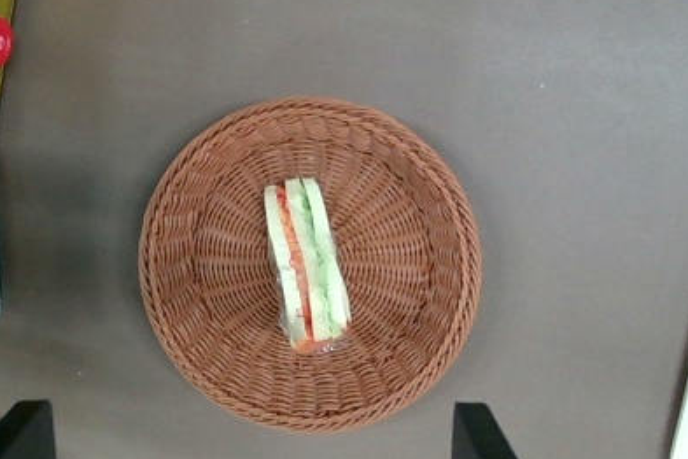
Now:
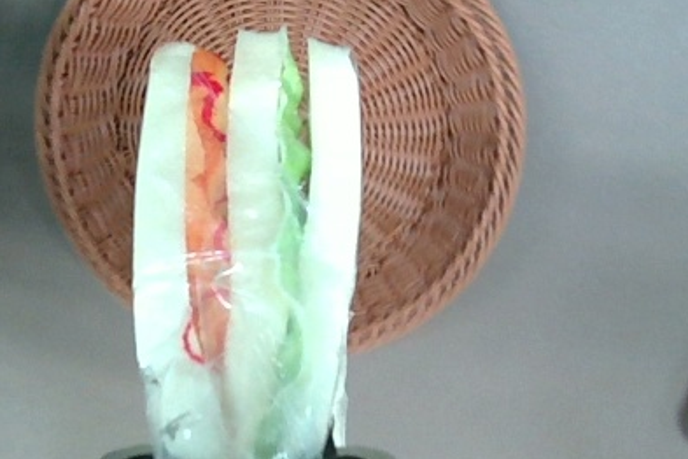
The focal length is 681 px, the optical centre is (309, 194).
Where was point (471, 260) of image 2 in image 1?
[456, 339]
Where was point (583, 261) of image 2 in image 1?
[552, 336]
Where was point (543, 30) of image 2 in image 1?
[488, 168]
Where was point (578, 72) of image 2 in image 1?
[519, 194]
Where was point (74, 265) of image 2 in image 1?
[165, 373]
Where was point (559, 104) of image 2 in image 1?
[509, 218]
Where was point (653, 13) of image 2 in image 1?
[565, 147]
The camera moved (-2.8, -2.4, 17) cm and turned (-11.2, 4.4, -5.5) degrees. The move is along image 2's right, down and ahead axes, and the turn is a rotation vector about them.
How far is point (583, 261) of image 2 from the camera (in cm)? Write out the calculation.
Match in image 1: (552, 336)
Lens distortion: small
Without the rotation = (552, 336) rotated by (11.2, -4.4, 5.5) degrees = (482, 218)
Disparity in x = 482 - 583 = -101 px
Pixels from centre = 482 - 309 = 173 px
Depth = (focal length × move right - pixels from centre × move ahead) / disparity = (681 × (-2.8) - 173 × 17) / (-101) = (-1906.8 - 2941) / (-101) = -4847.8 / (-101) = 48.0 cm
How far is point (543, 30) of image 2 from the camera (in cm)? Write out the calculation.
Match in image 1: (488, 168)
Lens distortion: small
Without the rotation = (488, 168) rotated by (11.2, -4.4, 5.5) degrees = (445, 49)
Disparity in x = 445 - 543 = -98 px
Pixels from centre = 445 - 309 = 136 px
Depth = (focal length × move right - pixels from centre × move ahead) / disparity = (681 × (-2.8) - 136 × 17) / (-98) = (-1906.8 - 2312) / (-98) = -4218.8 / (-98) = 43.0 cm
